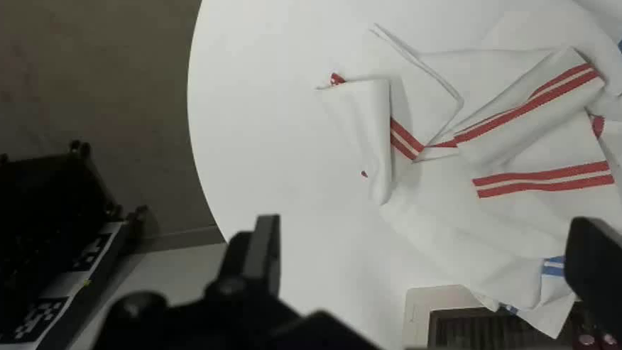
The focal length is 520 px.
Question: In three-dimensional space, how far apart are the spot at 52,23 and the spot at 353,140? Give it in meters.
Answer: Somewhere around 1.340 m.

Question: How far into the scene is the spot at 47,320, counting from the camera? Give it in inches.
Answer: 61.0 in.

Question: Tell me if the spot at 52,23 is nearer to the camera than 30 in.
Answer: nope

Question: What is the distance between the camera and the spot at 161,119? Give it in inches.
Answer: Roughly 65.8 in.

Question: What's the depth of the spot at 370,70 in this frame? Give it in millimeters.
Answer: Roughly 597 mm from the viewpoint.

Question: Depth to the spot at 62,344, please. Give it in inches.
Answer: The depth is 60.0 in.

